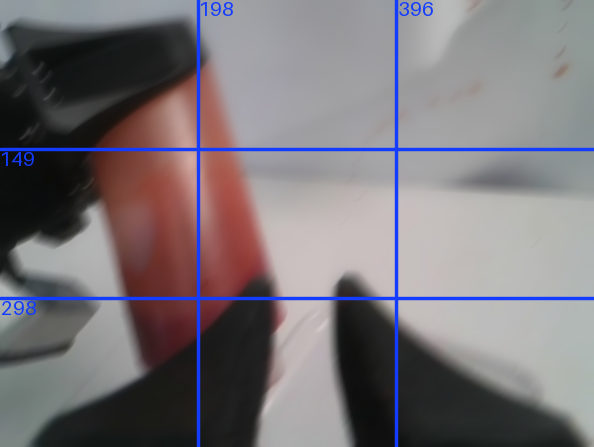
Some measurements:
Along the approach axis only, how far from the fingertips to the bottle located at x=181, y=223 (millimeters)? Approx. 58mm
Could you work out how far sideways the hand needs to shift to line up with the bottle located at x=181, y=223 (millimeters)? 44mm left
